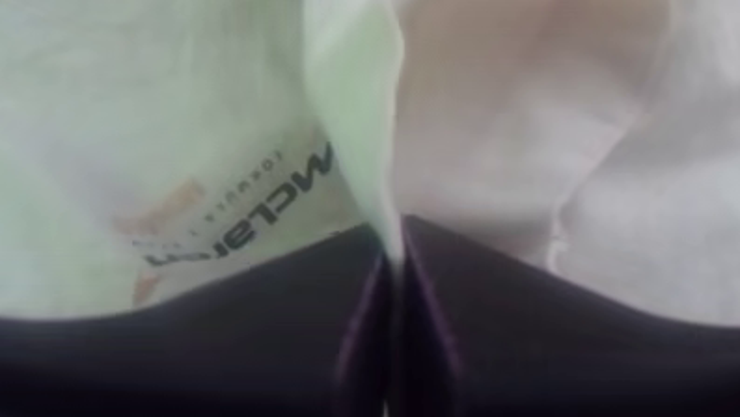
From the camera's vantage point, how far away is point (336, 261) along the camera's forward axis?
80 millimetres

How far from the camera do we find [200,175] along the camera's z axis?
0.210 metres

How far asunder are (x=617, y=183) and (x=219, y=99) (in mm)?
137

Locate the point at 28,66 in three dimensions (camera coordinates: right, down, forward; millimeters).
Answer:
(-146, -53, 240)

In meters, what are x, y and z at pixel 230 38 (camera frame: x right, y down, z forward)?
(-0.052, -0.062, 0.227)

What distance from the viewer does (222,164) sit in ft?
0.687

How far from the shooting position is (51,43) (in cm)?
24.2

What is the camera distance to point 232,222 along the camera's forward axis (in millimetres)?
200

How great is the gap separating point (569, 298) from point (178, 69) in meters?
0.199

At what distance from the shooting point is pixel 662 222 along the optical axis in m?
0.176

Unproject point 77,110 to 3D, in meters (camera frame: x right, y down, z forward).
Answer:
(-0.114, -0.033, 0.229)

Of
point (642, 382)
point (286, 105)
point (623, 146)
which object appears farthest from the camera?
point (286, 105)

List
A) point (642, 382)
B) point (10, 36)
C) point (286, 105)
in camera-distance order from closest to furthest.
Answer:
point (642, 382)
point (286, 105)
point (10, 36)

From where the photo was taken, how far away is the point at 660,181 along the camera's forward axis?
17.7cm

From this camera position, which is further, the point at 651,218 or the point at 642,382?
the point at 651,218

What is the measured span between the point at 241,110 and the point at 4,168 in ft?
0.326

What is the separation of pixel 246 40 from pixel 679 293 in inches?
6.69

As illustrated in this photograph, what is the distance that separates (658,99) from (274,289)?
15.0 cm

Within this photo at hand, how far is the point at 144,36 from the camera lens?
0.236 metres

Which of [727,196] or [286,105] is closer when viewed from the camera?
[727,196]

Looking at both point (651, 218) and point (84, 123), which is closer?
point (651, 218)

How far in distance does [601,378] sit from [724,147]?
0.172m

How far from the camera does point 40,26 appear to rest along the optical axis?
24.5 cm
